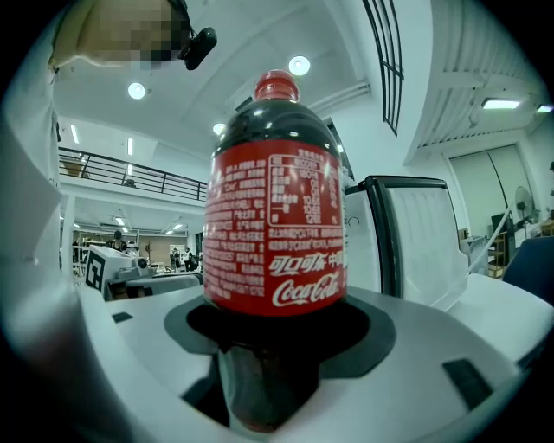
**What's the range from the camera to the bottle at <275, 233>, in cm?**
6.1 centimetres

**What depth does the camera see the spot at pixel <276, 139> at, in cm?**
6.5 centimetres

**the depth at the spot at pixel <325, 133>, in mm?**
77 millimetres

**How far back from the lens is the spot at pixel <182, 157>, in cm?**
335.5 centimetres

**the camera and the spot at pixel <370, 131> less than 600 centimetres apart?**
Yes

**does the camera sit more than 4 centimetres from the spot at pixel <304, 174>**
Yes

